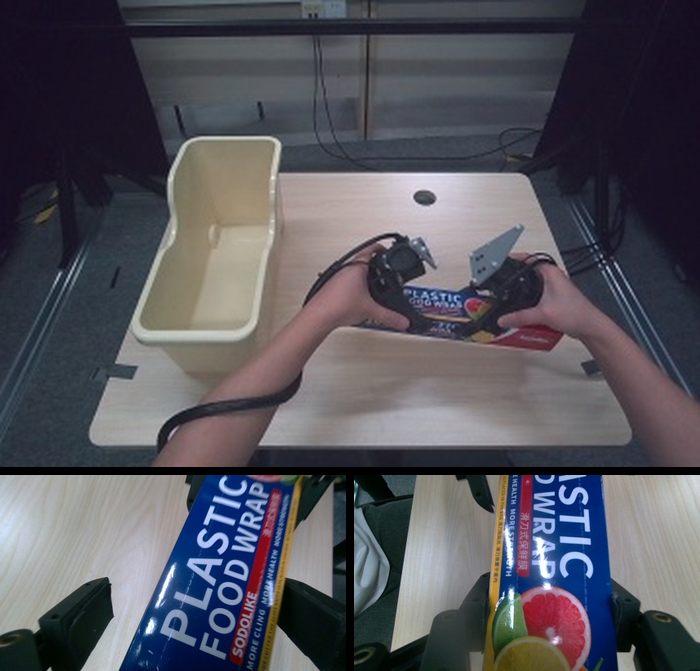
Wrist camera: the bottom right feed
The range from the camera to pixel (689, 616) is 18.2 centimetres.
The box at (558, 549) sits 6.7 centimetres from the camera.
Pixel (521, 546) is at a depth of 6.7 centimetres.
Along the optical axis, pixel (485, 593) lies beyond pixel (437, 649) by 2.2 centimetres.
The range from the camera to pixel (408, 640) is 18.4 centimetres.
